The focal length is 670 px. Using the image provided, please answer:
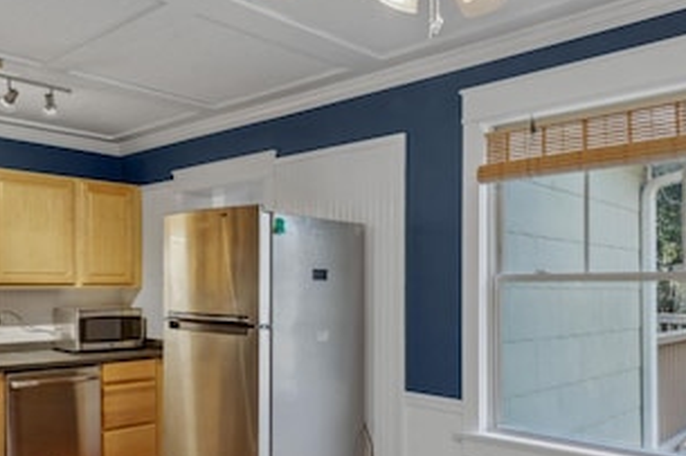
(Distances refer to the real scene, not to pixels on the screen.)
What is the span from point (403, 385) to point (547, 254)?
92 cm

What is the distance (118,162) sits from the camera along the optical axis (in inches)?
206

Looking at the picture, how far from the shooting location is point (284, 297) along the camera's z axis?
2997 millimetres

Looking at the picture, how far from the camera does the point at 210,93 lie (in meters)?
3.84

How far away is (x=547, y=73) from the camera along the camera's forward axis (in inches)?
116

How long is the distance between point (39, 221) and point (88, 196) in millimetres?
424

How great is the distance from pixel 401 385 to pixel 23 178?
2858 mm

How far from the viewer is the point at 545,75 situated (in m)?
2.95

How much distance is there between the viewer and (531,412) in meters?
3.05

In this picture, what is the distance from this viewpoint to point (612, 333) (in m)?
2.99

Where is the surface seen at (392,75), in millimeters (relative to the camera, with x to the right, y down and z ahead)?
(232, -754, 3463)

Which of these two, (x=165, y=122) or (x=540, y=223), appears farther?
(x=165, y=122)

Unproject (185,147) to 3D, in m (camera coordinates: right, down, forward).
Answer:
(-1.13, -0.56, 4.71)

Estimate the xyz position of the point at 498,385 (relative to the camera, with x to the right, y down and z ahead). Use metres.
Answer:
(0.69, 0.72, 3.07)

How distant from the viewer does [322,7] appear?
2.72 metres

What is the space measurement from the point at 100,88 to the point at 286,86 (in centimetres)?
104

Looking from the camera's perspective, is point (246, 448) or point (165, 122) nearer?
point (246, 448)

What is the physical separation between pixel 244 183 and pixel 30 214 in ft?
4.87

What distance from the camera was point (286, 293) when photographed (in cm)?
301

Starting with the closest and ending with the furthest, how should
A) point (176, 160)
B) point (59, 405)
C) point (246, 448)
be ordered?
point (246, 448), point (59, 405), point (176, 160)

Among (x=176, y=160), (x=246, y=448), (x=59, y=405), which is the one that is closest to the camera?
(x=246, y=448)

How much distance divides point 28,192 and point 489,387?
127 inches

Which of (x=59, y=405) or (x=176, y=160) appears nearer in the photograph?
(x=59, y=405)
